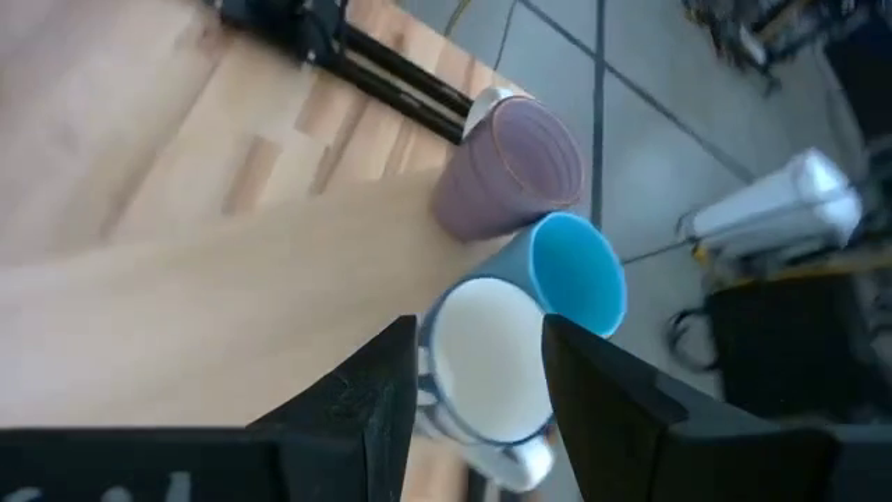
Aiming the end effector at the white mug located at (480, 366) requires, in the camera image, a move down.
